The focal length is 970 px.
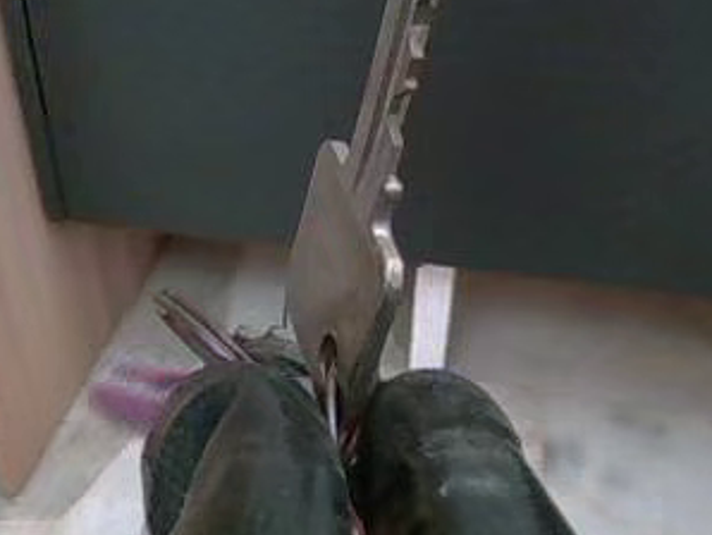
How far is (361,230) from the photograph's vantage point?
0.096 metres

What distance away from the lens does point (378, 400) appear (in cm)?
9.1

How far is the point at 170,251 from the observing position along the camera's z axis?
3.907 feet

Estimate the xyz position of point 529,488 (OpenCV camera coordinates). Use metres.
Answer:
(0.013, 0.016, 0.071)

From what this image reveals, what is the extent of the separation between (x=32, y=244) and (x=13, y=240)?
0.034 meters

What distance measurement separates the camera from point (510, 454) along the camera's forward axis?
0.077m

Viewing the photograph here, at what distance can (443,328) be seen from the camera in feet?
3.195

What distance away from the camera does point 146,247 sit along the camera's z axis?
1.130 metres

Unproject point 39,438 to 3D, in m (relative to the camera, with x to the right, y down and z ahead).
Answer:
(-0.309, 0.165, 0.905)

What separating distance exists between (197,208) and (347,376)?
0.767 meters

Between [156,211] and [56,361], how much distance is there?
0.196m

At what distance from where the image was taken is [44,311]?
2.920ft

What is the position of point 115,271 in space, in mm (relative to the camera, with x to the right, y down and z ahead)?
(-265, 3, 1042)

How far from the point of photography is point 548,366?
1.039 meters

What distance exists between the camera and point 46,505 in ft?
2.858
